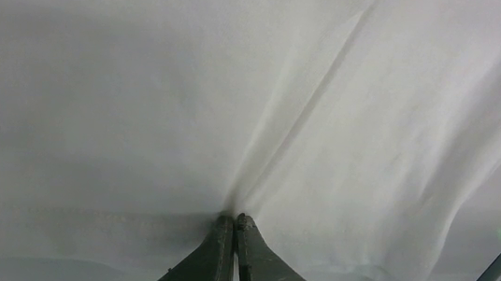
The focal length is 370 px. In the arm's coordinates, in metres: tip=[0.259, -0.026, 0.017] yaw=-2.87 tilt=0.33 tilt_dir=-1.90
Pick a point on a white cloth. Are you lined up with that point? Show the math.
White cloth: pixel (121, 98)
Going straight down, the gripper lands at: (233, 215)
Error right in the image ≈ -0.035 m
Error up in the image ≈ 0.056 m
Image right, in the arm's axes = (cos(yaw), sin(yaw)) = (cos(-2.87), sin(-2.87)) = (-0.963, -0.268)
Image up, in the arm's axes = (-sin(yaw), cos(yaw)) = (0.268, -0.963)
Move = error right * image right + error up * image up = -0.035 * (-0.963, -0.268) + 0.056 * (0.268, -0.963) = (0.049, -0.045) m
New position = tip + move = (0.259, -0.026) + (0.049, -0.045) = (0.308, -0.071) m
Length of the move = sqrt(0.049^2 + (-0.045)^2) = 0.067 m
Lined up (within 0.02 m)? 0.067 >= 0.02, so no
